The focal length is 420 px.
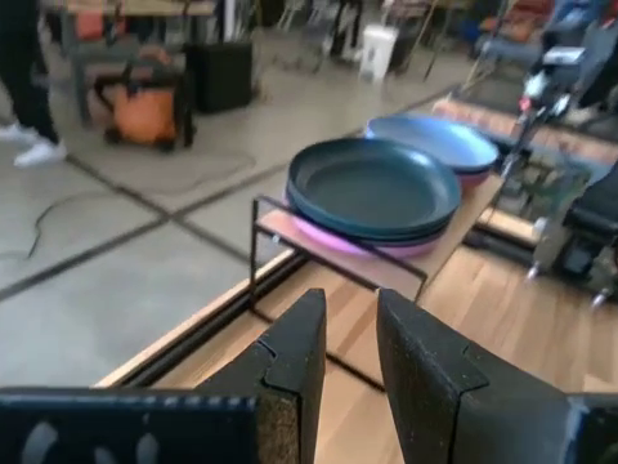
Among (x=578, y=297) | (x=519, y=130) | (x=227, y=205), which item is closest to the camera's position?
(x=578, y=297)

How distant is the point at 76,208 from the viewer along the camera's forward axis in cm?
229.2

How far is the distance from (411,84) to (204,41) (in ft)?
10.02

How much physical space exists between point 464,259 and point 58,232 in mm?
2025

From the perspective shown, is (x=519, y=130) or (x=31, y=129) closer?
(x=519, y=130)

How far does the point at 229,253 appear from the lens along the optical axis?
211.3 cm

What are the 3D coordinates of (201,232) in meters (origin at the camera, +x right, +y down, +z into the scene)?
(-0.571, 0.004, 2.235)

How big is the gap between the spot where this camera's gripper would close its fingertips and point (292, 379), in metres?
0.05

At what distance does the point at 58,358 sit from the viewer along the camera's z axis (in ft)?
4.79

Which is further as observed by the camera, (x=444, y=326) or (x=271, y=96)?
(x=271, y=96)

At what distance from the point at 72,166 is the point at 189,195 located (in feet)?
2.70

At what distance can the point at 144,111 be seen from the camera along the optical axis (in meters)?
2.93

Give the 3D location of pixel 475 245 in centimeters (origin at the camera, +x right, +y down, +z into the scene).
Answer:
(31.5, 2.6, 77.9)

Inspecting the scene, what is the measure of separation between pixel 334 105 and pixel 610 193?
4.30 metres

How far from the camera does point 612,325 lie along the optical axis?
628mm

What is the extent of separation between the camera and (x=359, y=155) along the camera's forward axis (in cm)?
53.4

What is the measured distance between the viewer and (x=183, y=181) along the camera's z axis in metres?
2.73

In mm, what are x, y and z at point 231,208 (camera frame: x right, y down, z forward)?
(-464, -142, 2507)

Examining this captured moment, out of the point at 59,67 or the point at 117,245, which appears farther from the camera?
the point at 59,67

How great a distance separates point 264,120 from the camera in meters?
3.96

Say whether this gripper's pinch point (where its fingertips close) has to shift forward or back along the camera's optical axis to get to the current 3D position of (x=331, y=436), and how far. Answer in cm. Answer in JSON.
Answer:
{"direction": "forward", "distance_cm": 31.6}

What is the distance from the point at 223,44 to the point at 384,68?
8.661 feet

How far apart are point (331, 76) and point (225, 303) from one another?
17.798 feet

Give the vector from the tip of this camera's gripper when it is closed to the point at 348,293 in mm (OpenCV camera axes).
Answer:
(46, 71, 512)

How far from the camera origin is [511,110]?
1.74m

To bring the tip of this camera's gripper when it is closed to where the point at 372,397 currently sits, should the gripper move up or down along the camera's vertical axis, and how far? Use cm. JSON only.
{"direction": "down", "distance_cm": 16.8}

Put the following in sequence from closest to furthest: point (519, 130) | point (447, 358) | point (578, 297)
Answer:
point (447, 358) → point (578, 297) → point (519, 130)
